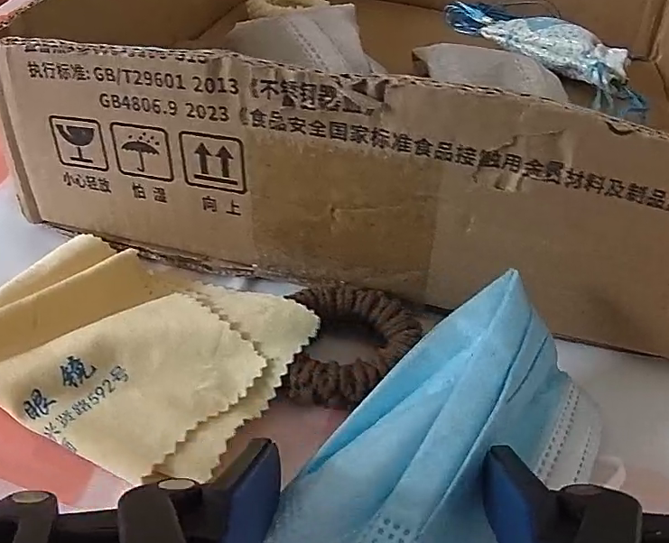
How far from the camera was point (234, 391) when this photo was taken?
0.180 meters

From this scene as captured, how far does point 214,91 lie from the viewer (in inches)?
7.02

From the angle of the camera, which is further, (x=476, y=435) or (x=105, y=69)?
(x=105, y=69)

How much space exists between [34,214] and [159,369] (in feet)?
0.311

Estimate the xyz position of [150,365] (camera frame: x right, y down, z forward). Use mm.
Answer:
(-52, 26, 183)

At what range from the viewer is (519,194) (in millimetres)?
172

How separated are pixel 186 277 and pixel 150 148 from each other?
1.94 inches

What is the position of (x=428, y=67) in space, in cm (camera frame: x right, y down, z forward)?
(4.0, -9.0, 28.5)

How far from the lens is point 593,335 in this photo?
0.197 metres

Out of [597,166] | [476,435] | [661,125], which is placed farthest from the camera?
[661,125]

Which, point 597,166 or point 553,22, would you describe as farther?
point 553,22

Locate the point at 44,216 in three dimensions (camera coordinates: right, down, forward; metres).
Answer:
(-0.108, -0.021, 0.234)

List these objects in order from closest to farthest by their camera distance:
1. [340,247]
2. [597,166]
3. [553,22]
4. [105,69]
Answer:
[597,166] → [105,69] → [340,247] → [553,22]

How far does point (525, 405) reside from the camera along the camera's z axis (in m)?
0.144

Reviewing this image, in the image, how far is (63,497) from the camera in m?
0.163

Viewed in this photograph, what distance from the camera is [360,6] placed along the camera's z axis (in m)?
0.380

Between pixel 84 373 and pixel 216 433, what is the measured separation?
0.043 m

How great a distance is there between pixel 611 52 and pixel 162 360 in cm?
24.7

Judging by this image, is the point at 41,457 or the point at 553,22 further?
the point at 553,22

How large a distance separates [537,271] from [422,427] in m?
0.076

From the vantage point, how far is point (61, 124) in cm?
20.1

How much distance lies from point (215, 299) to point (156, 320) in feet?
0.060

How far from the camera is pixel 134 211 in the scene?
0.716 ft
